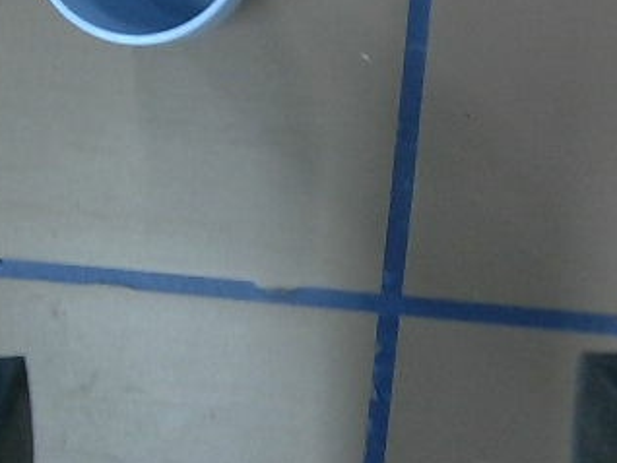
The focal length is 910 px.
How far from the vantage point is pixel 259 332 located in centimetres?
43.3

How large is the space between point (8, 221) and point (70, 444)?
114 millimetres

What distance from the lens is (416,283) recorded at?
0.43 metres

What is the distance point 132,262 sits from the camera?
0.43 m

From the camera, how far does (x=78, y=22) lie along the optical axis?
0.31m

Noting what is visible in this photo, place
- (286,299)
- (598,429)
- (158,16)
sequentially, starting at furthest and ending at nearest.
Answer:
(286,299) → (158,16) → (598,429)

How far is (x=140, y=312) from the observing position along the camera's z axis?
1.423 feet

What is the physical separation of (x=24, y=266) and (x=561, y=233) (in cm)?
25.1

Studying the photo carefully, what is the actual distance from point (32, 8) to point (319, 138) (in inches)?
5.83

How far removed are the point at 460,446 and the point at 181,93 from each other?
0.21m

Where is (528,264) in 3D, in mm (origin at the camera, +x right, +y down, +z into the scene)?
(99, 14, 423)

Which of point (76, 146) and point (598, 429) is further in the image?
point (76, 146)

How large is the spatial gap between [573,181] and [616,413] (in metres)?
0.29

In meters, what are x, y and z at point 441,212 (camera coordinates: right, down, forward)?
(0.060, -0.009, 0.420)

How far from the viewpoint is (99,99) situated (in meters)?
0.42

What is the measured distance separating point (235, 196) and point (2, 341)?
0.447 feet

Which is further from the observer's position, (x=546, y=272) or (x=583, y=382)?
(x=546, y=272)

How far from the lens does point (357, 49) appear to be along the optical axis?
0.41 metres

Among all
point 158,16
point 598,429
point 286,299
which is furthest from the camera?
point 286,299

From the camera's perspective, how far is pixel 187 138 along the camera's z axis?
0.42 meters

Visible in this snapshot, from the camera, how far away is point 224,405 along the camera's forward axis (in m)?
0.44

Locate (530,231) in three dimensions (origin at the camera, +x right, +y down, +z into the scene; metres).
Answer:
(0.099, -0.001, 0.420)

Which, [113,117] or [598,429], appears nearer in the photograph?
[598,429]
